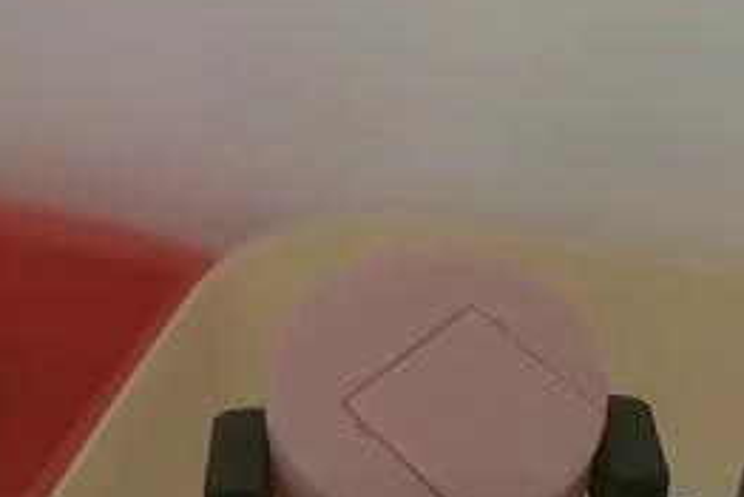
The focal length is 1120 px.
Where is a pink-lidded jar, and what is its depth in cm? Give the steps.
Location: (435, 384)
Edge pixels: (275, 470), (590, 457)
Apparent span = sqrt((590 - 275)**2 + (470 - 457)**2) = 315 px
Real span ~ 4.2 cm
Depth = focal length * real span / apparent span = 1120 * 4.2 / 315 = 14.9 cm
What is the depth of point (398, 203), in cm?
34.9
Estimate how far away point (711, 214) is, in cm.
31.0
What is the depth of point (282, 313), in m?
0.335
